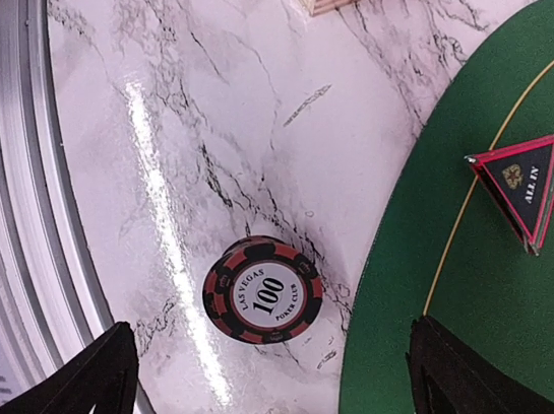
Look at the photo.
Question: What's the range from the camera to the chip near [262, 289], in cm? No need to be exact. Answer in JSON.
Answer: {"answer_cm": 12}

